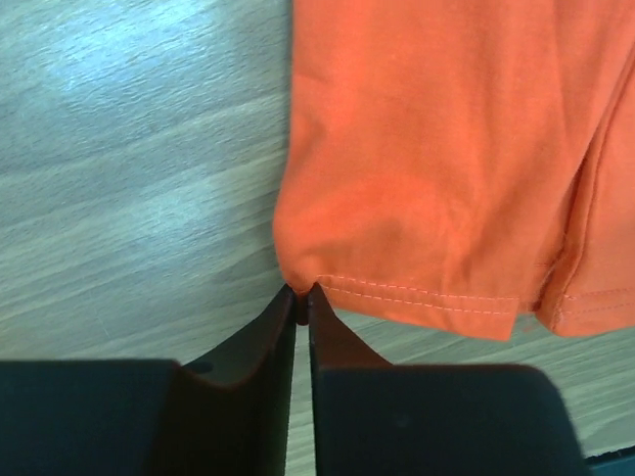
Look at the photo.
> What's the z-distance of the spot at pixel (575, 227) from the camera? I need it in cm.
approximately 14.2 centimetres
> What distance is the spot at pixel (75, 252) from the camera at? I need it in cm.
approximately 13.6 centimetres
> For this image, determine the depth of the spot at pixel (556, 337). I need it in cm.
approximately 17.6 centimetres
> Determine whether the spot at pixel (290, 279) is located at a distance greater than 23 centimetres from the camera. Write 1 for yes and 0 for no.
0
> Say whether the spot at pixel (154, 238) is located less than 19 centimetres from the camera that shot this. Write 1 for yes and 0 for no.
1
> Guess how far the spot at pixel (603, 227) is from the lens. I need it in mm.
approximately 141 millimetres
